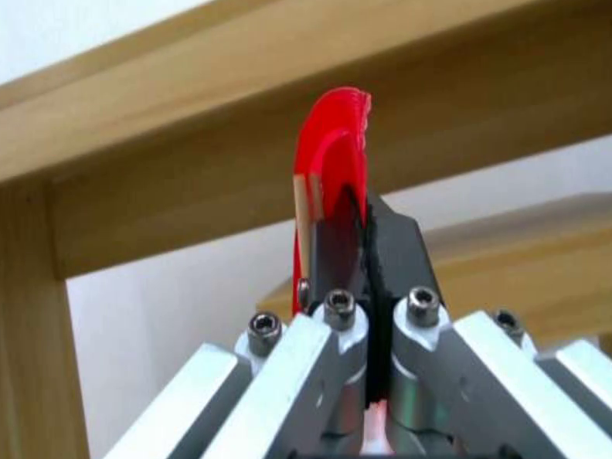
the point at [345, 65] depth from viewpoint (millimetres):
423
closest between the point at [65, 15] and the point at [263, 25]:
point at [263, 25]
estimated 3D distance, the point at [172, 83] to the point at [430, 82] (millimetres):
478
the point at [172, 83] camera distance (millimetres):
469
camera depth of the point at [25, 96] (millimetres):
513
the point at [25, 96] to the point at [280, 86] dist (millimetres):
357
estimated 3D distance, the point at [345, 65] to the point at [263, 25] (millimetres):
105
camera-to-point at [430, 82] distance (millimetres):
708
